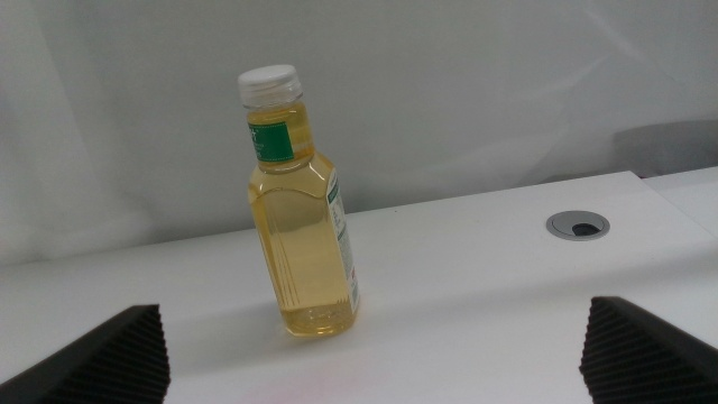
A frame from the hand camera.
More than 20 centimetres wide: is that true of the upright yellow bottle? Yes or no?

no

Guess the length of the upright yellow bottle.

Maybe 20.5 centimetres.

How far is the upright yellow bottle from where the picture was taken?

About 33.8 centimetres from the camera.

